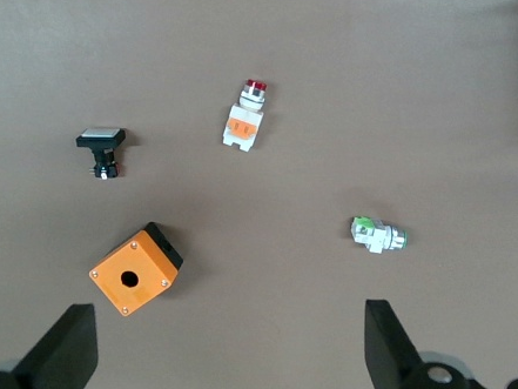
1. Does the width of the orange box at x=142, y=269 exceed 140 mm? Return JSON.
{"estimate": false}
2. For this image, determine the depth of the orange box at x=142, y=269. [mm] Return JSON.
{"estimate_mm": 538}
